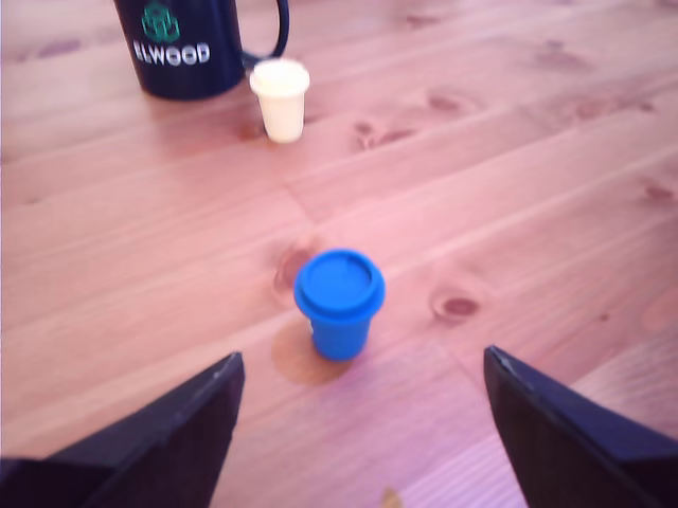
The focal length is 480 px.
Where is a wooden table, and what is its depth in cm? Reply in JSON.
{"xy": [510, 179], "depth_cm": 29.7}
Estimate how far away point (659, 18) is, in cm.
46.5
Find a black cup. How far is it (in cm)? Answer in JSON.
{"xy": [191, 43], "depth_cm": 32.4}
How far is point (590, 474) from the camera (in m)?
0.079
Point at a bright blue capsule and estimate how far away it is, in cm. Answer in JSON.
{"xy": [340, 302], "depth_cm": 18.1}
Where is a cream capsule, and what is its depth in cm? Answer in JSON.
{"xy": [282, 98], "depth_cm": 29.4}
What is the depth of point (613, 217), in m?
0.276
